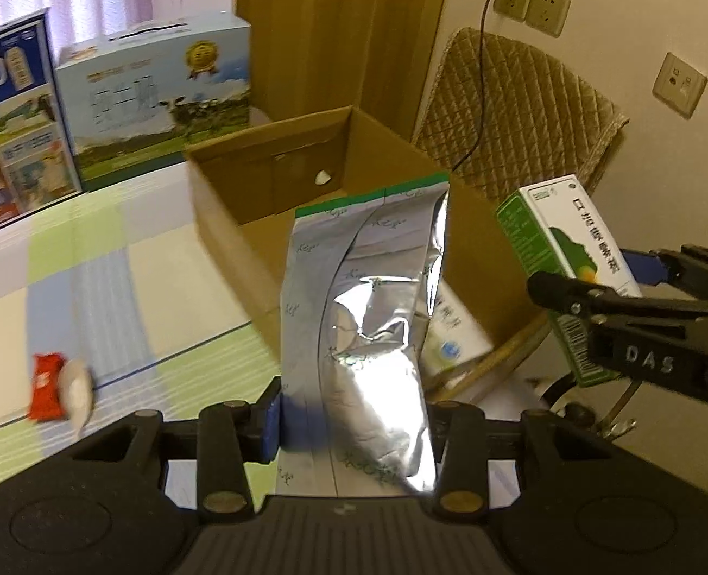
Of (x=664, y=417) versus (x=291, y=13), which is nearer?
(x=291, y=13)

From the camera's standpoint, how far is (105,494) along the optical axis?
53 mm

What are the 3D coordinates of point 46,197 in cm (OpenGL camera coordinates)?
(-43.7, 13.0, -44.7)

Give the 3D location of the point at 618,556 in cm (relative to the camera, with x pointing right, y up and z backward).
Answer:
(3.9, -4.0, -4.0)

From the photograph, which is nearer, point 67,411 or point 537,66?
point 67,411

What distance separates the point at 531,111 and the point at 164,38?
2.086ft

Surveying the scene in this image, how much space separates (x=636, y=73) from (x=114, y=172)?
865 millimetres

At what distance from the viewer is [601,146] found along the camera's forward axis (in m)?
0.574

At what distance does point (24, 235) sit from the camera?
421 mm

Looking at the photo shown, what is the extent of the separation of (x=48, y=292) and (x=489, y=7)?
935 mm

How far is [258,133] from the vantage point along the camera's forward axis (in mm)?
399

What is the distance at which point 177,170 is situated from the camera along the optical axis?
1.778 ft

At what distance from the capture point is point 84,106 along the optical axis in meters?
0.400

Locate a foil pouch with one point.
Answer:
(369, 320)

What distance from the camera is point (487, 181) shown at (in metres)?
0.806

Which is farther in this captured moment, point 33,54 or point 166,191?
point 166,191

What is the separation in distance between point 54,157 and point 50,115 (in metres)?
0.064

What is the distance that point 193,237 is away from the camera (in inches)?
18.11
